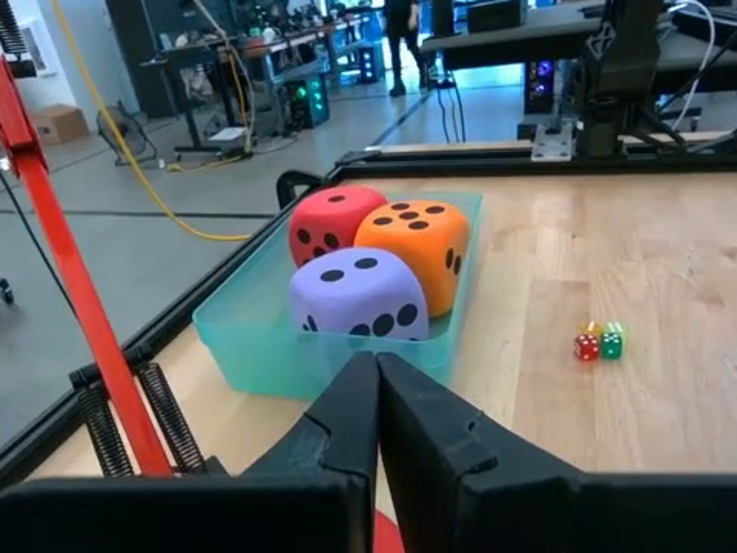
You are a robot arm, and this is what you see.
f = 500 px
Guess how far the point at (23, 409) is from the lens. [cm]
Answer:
170.4 centimeters, roughly.
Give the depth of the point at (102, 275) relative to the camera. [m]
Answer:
2.543 meters or so.
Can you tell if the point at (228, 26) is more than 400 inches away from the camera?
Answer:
no
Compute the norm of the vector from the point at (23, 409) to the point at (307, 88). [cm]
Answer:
Straight line: 365.4 centimeters.
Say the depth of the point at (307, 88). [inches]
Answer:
178.3 inches.
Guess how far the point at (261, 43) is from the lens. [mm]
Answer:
Looks like 4175 millimeters.
